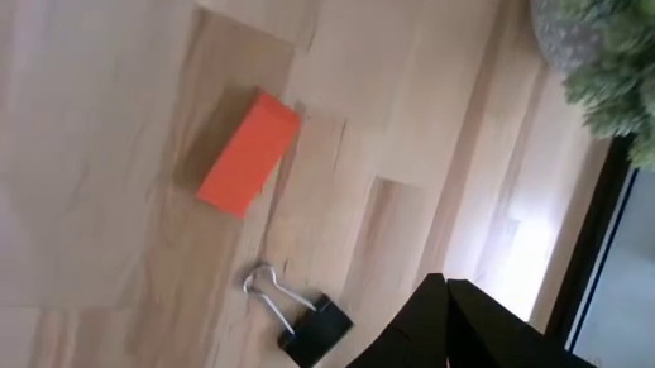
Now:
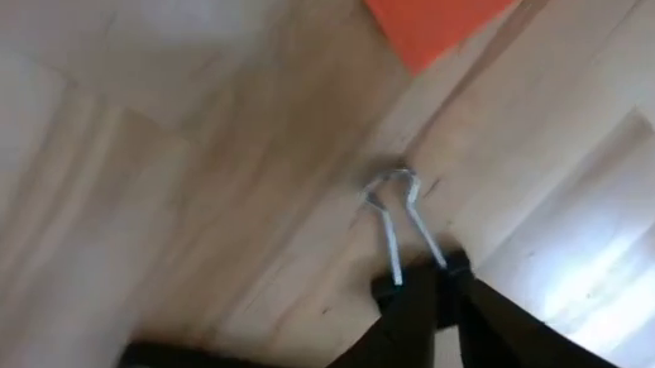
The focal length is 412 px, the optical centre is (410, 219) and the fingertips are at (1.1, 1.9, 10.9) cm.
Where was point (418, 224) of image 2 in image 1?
[288, 293]
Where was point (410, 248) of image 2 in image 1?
[291, 309]
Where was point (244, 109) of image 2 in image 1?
[155, 275]
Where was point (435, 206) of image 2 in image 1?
[292, 278]
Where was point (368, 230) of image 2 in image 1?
[259, 310]
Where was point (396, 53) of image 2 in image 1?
[226, 212]
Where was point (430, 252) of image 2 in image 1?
[304, 305]
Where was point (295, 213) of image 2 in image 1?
[209, 319]
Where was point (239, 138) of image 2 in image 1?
[158, 292]
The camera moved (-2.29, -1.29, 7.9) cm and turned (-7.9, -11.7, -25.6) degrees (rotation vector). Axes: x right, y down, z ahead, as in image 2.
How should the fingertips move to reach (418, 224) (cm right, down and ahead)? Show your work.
Same point in image 1: (288, 293)
Lens distortion: small
Corrected for the turn = (288, 293) rotated by (7.9, 11.7, 25.6) degrees = (367, 196)
Shift in x = 367 - 418 = -51 px
Pixels from centre = 367 - 410 = -43 px
Depth = (focal length * move right - pixels from centre * move ahead) / shift = (412 * (-2.29) - (-43) * 7.9) / (-51) = (-943.48 - (-339.7)) / (-51) = -603.78 / (-51) = 11.8 cm
Right of the camera = (x - centre x) * depth / focal length = (418 - 410) * 11.8 / 412 = 0.2 cm
Down from the camera = (y - centre y) * depth / focal length = (224 - 219) * 11.8 / 412 = 0.1 cm
From the fingertips = (right, down, depth) - fingertips = (0.2, 0.1, 11.8) - (1.1, 1.9, 10.9) = (-0.9, -1.8, 0.9) cm
Between the fingers? maybe
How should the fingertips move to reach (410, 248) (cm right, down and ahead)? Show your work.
Same point in image 1: (291, 309)
Lens distortion: small
Corrected for the turn = (291, 309) rotated by (7.9, 11.7, 25.6) degrees = (363, 211)
Shift in x = 363 - 410 = -47 px
Pixels from centre = 363 - 410 = -47 px
Depth = (focal length * move right - pixels from centre * move ahead) / shift = (412 * (-2.29) - (-47) * 7.9) / (-47) = (-943.48 - (-371.3)) / (-47) = -572.18 / (-47) = 12.2 cm
Right of the camera = (x - centre x) * depth / focal length = (410 - 410) * 12.2 / 412 = 0.0 cm
Down from the camera = (y - centre y) * depth / focal length = (248 - 219) * 12.2 / 412 = 0.9 cm
From the fingertips = (right, down, depth) - fingertips = (0.0, 0.9, 12.2) - (1.1, 1.9, 10.9) = (-1.1, -1.0, 1.3) cm
Between the fingers? no
